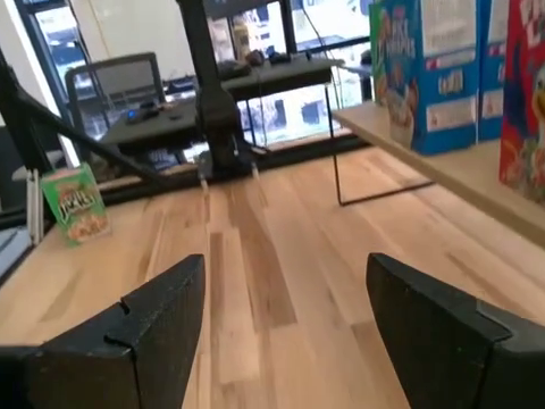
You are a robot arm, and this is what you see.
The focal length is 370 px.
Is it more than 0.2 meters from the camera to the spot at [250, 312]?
yes
